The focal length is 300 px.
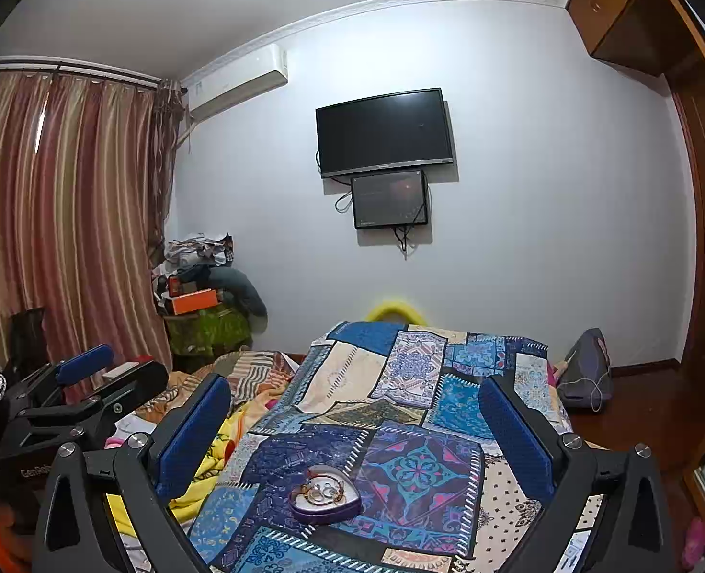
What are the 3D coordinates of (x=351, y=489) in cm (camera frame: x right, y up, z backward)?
(-0.1, -29.2, -35.4)

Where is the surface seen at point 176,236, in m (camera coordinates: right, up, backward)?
(-1.452, 0.419, -2.113)

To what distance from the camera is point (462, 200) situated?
1445 mm

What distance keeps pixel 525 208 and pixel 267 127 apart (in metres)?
1.662

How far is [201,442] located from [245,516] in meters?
0.404

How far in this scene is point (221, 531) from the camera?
303 millimetres

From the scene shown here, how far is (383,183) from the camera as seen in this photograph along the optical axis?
1486 mm

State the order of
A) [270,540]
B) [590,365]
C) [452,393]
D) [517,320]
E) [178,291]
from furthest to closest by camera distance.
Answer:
[178,291]
[517,320]
[590,365]
[452,393]
[270,540]

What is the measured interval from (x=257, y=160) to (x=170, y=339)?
4.410 ft

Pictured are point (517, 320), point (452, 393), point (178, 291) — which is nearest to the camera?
point (452, 393)

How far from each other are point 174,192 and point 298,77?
1374mm

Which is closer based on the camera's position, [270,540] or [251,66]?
[270,540]

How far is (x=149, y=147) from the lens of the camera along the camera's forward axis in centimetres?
172.4

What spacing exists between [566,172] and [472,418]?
1.409 metres

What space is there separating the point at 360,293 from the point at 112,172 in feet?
6.296

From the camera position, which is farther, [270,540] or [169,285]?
[169,285]

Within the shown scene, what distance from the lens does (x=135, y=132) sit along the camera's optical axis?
1.566m

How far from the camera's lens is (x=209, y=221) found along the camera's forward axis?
6.558 feet

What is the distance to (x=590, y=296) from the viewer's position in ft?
4.202

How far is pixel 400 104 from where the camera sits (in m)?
1.368

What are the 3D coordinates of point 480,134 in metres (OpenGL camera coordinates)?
(0.685, 0.820, -1.330)

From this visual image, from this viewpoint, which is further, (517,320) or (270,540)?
(517,320)

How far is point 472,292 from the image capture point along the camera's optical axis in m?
1.525
